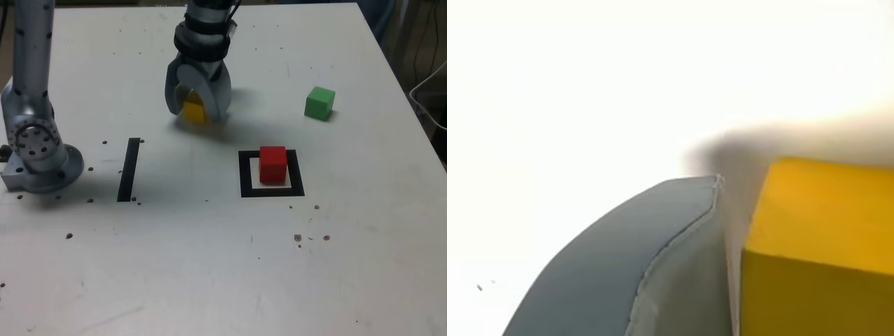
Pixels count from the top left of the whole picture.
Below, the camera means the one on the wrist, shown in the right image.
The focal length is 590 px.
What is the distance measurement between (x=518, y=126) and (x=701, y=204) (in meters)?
0.076

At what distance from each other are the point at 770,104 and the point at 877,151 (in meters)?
0.027

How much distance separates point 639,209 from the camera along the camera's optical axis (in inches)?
4.20

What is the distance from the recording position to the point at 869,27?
0.398ft

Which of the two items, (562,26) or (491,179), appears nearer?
(562,26)

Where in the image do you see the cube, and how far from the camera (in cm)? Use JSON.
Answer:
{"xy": [848, 283], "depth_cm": 10.6}

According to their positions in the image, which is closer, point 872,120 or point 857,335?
point 857,335

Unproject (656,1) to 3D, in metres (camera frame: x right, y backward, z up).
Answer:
(-0.003, -0.134, 0.036)

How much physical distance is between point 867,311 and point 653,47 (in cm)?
7.6

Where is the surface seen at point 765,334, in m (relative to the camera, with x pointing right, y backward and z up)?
(0.020, -0.117, -0.034)

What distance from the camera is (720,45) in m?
0.134

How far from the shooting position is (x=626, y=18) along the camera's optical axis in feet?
0.455

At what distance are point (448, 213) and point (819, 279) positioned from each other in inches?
5.10

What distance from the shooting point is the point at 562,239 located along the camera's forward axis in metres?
0.181

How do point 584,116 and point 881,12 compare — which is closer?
point 881,12

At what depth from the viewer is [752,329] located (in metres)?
0.118

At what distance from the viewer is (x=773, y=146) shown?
0.142m

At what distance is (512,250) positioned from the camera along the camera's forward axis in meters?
0.191
